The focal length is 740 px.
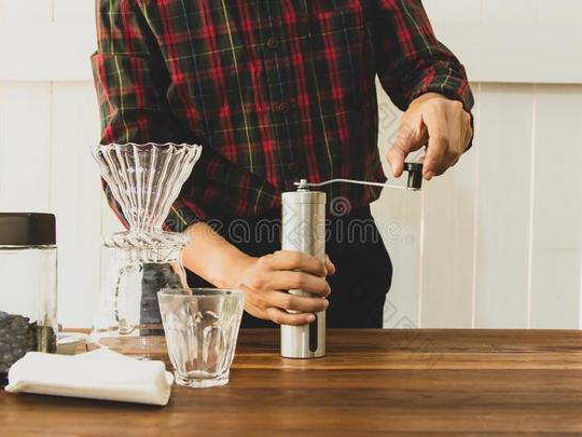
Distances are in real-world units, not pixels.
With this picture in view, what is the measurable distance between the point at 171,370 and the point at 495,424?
31 centimetres

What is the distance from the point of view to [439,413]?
21.4 inches

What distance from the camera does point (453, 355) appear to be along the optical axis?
790 millimetres

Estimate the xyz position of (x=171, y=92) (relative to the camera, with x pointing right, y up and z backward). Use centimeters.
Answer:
(-19, 21, -121)

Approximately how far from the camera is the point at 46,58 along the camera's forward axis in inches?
63.5

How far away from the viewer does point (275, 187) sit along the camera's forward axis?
124cm

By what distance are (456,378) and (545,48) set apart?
113cm

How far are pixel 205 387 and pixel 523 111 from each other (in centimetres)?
123

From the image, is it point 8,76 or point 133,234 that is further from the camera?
point 8,76

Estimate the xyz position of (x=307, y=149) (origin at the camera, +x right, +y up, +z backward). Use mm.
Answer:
(28, 116, -1249)

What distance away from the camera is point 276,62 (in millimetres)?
1225

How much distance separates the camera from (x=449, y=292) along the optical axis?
5.44ft

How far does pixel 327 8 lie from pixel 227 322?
73 centimetres

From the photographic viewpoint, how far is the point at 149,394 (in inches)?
21.5

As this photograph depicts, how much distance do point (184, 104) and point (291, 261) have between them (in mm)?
538

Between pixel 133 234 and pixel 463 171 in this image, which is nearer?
pixel 133 234

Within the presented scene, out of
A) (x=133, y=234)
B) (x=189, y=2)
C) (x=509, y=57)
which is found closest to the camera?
(x=133, y=234)

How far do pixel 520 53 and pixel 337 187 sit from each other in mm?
609

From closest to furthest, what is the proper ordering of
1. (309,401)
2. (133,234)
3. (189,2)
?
1. (309,401)
2. (133,234)
3. (189,2)

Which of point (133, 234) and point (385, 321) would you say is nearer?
point (133, 234)

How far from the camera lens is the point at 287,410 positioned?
1.81 ft

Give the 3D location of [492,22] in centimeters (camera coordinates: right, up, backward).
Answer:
(44, 43, -162)

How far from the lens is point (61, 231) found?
1.67 meters
